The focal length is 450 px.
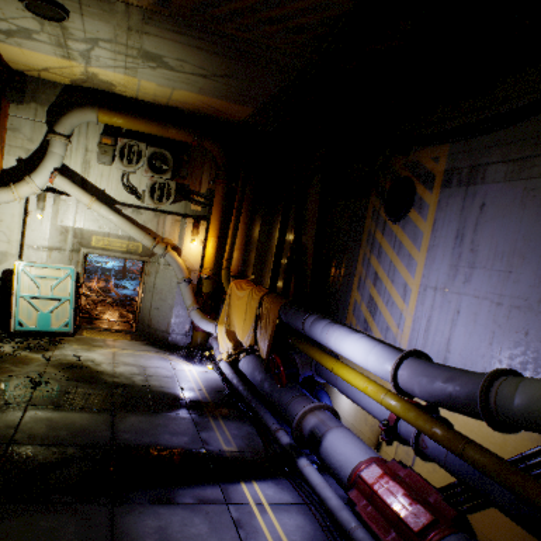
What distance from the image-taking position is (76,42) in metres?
9.66

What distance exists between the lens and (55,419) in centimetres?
733

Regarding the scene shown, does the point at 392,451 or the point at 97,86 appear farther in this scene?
the point at 97,86

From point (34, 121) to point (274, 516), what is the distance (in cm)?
1215

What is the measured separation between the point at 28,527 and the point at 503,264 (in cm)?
659

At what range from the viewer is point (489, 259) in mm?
6405

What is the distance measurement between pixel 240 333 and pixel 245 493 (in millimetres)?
5837

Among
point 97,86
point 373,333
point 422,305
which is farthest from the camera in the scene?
point 97,86

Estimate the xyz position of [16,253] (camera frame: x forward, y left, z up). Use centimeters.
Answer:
(1267, 749, 47)

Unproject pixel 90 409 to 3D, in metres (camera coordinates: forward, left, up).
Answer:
(8.01, 3.37, -2.61)

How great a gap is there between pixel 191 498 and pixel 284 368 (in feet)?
12.3

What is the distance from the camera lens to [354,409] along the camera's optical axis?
8.79 m

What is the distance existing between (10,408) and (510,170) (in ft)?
28.4

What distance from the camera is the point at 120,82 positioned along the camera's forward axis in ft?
38.9

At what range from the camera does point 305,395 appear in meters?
8.77

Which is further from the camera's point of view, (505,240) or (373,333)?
(373,333)

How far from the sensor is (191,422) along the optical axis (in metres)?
8.34

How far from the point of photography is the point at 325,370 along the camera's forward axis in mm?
8606

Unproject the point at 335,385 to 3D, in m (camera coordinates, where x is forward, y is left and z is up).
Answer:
(8.21, -1.15, -2.13)

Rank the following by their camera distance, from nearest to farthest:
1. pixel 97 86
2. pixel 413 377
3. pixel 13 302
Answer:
pixel 413 377 < pixel 13 302 < pixel 97 86

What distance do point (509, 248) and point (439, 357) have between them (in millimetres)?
1885

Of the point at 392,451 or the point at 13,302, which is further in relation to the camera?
the point at 13,302

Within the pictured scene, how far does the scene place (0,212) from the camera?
40.9ft
